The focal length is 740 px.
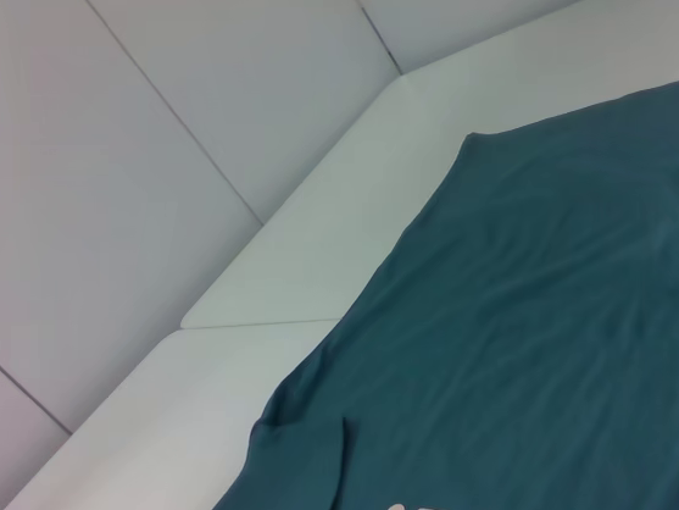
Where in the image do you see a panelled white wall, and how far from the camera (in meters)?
(137, 151), 0.962 meters

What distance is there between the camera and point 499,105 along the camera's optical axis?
86.1 centimetres

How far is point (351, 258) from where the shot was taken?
0.779m

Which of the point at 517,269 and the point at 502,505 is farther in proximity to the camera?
the point at 517,269

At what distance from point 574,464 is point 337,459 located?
17.7cm

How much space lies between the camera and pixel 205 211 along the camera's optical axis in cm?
102.3

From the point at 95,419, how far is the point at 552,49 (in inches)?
27.29

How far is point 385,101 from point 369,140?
0.411ft

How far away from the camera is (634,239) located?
510 mm

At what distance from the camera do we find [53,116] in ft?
2.938

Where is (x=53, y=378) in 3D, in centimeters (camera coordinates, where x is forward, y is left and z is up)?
(89.5, 34.3, -14.9)

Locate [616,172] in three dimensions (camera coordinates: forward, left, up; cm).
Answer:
(59.2, -22.1, 6.6)

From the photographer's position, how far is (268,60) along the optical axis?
3.550 ft

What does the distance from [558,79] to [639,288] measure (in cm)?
40.8

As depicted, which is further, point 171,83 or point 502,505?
point 171,83

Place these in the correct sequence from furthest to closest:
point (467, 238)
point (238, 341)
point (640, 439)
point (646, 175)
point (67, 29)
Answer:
point (67, 29) → point (238, 341) → point (467, 238) → point (646, 175) → point (640, 439)

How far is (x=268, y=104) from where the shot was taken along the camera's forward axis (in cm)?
108.5

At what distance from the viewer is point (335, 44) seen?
1153 millimetres
